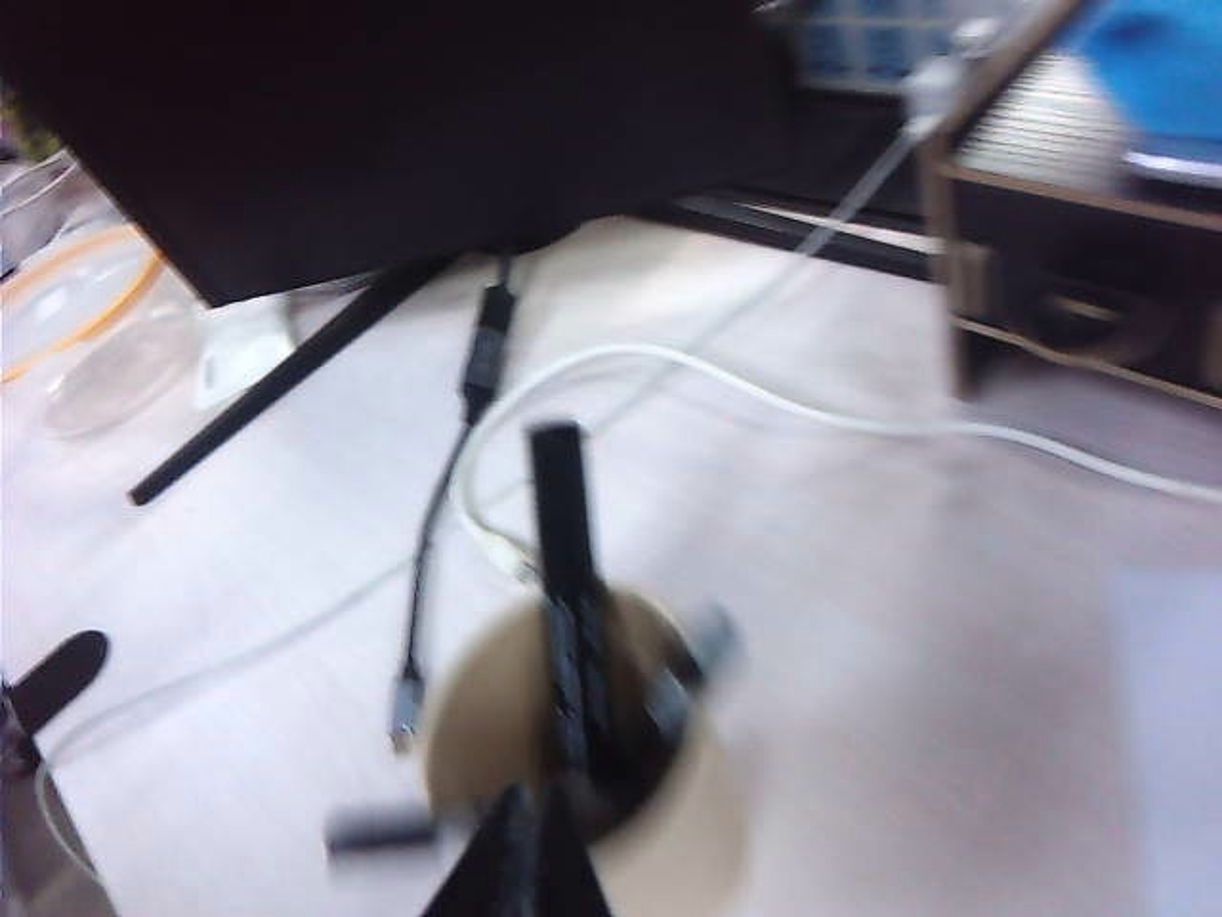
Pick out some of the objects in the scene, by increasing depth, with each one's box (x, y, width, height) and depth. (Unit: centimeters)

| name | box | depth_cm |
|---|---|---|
| beige cup | [422, 590, 325, 327] | 21.3 |
| black marker | [531, 422, 84, 359] | 22.3 |
| brown metal rack | [920, 0, 302, 407] | 27.5 |
| white cable | [451, 344, 771, 237] | 37.3 |
| black monitor | [0, 0, 789, 306] | 44.3 |
| orange-rimmed plastic lid | [0, 224, 162, 158] | 73.6 |

